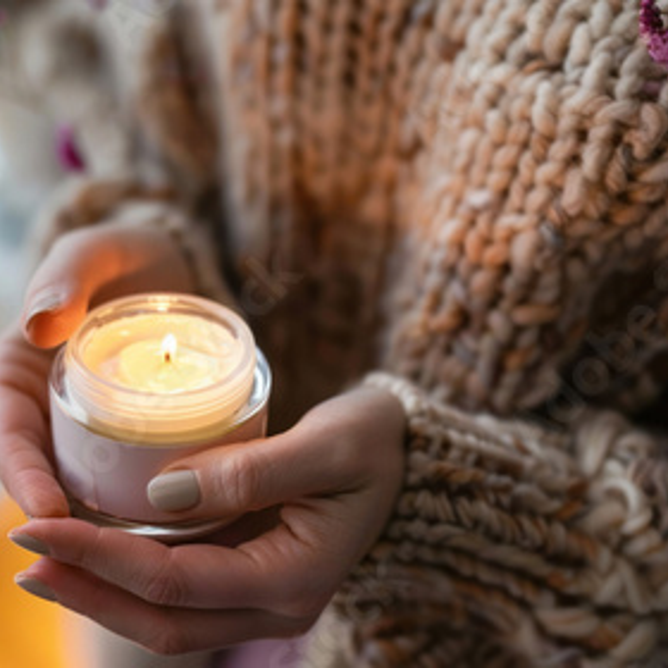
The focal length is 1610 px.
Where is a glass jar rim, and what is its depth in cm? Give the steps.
Pixel: (151, 308)
Endpoints: (65, 347), (251, 335)
Size in the image = √((251 − 65)² + (347 − 335)²) = 186 px
Physical size ≈ 6.0 cm
Depth = focal length × physical size / size in the image = 1610 × 6.0 / 186 = 51.9 cm
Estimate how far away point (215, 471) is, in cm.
47.6
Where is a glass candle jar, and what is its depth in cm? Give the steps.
Pixel: (151, 399)
Endpoints: (72, 499), (227, 308)
Size in the image = √((227 − 72)² + (499 − 308)²) = 246 px
Physical size ≈ 7.5 cm
Depth = focal length × physical size / size in the image = 1610 × 7.5 / 246 = 49.1 cm
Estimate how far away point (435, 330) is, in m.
0.598
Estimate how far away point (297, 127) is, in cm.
65.0
